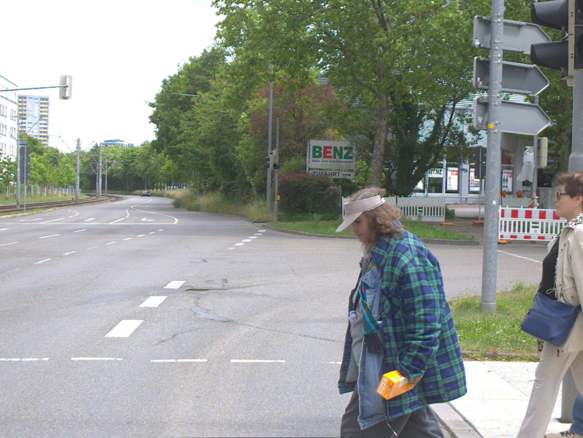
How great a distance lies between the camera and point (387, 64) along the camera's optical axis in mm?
45335

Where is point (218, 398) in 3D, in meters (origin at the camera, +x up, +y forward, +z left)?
(-1.33, 9.31, 0.55)

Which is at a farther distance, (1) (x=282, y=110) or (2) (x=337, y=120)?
(1) (x=282, y=110)

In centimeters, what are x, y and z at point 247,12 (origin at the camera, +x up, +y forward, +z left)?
(712, 4333, 154)

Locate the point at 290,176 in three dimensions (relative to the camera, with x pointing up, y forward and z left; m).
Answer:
(1.85, 54.69, 0.03)

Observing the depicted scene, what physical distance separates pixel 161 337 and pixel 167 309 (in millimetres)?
2717

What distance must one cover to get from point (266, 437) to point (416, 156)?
46.4 metres

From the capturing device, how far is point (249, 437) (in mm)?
7836

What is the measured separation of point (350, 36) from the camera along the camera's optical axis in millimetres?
45219

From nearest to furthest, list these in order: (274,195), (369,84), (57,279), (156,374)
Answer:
(156,374) < (57,279) < (369,84) < (274,195)

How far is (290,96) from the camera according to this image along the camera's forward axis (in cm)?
5863

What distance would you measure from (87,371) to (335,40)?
35167 mm

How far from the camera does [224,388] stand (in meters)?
9.79

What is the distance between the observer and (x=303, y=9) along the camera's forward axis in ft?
141

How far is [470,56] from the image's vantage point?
47972mm

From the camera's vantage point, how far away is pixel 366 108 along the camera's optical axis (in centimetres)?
4950

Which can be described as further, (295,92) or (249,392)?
(295,92)

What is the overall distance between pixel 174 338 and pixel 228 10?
33778 millimetres

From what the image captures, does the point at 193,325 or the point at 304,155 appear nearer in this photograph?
the point at 193,325

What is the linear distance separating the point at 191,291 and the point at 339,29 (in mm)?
25970

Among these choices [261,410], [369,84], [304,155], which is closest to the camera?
[261,410]

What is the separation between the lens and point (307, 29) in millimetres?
45739

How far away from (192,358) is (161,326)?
7.73ft
